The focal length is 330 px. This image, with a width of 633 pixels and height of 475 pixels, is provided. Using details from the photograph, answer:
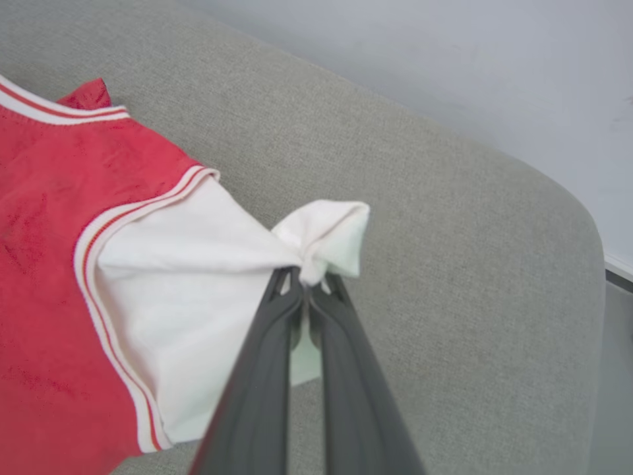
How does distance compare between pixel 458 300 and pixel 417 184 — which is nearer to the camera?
pixel 458 300

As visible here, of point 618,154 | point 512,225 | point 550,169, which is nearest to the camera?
point 512,225

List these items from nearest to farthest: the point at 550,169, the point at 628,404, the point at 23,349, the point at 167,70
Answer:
the point at 23,349
the point at 167,70
the point at 550,169
the point at 628,404

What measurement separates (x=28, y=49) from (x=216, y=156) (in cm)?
19.4

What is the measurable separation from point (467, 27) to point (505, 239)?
266 millimetres

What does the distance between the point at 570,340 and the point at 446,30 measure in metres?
0.37

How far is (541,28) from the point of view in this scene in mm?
352

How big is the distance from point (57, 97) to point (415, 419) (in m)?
0.37

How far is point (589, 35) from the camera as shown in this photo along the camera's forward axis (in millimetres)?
340

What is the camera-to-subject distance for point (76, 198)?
0.680 ft

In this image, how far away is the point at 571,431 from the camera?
0.26 m

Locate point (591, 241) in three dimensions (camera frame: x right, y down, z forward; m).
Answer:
(0.286, 0.004, 0.337)

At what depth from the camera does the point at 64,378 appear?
184mm

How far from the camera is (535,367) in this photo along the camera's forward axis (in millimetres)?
268

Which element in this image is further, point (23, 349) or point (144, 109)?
point (144, 109)

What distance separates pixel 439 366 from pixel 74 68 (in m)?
0.39

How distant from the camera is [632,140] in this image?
424mm

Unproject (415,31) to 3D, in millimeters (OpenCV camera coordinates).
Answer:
(126, -263, 407)

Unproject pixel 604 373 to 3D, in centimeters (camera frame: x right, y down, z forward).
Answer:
(60.0, 28.3, 66.9)

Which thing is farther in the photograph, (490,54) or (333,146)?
(490,54)

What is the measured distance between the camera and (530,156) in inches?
20.09

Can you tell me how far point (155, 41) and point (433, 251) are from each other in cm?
31.6

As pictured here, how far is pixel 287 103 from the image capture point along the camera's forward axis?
29.4 cm
